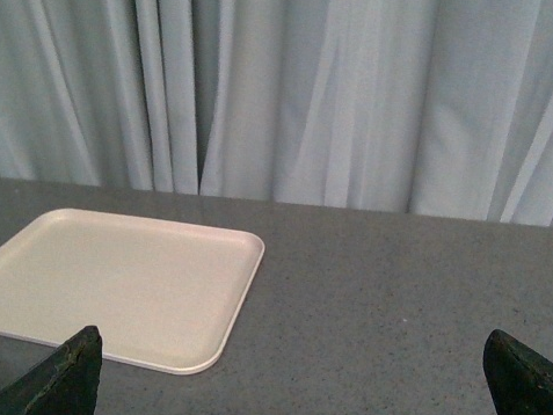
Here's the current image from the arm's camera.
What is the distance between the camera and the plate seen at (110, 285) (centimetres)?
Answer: The depth is 49.5 cm.
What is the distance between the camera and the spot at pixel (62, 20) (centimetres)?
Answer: The depth is 60.4 cm.
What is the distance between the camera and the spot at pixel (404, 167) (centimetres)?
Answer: The depth is 63.8 cm.
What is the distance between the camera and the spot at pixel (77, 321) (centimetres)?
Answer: The depth is 44.3 cm.
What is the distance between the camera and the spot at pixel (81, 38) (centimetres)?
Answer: The depth is 62.4 cm.
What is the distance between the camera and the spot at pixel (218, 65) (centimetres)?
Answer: The depth is 57.6 cm.
